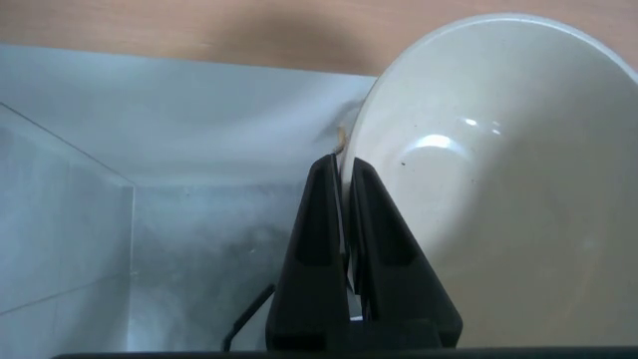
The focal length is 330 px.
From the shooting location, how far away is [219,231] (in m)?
0.935

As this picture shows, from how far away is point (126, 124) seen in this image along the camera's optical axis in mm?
370

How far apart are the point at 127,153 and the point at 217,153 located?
0.445ft

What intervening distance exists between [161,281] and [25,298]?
1.471 ft

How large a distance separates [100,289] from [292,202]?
1.738 ft

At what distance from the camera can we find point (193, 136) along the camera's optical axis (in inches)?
16.58

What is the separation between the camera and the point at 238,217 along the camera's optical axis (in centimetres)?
95.5

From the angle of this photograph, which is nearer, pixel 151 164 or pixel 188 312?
pixel 151 164

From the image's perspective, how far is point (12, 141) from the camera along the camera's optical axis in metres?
0.392

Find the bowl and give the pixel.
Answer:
[498, 189]

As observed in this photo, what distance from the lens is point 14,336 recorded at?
429 millimetres

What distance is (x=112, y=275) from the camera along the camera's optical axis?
0.736 m

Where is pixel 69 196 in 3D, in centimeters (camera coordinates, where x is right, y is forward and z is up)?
(-42.2, 54.1, -2.0)

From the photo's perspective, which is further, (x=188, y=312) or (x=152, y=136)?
(x=188, y=312)

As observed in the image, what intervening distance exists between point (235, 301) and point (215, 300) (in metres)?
0.055

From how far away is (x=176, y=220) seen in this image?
35.62 inches

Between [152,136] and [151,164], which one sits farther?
[151,164]

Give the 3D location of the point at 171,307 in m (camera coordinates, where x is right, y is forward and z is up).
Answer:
(-0.401, 0.878, -0.334)
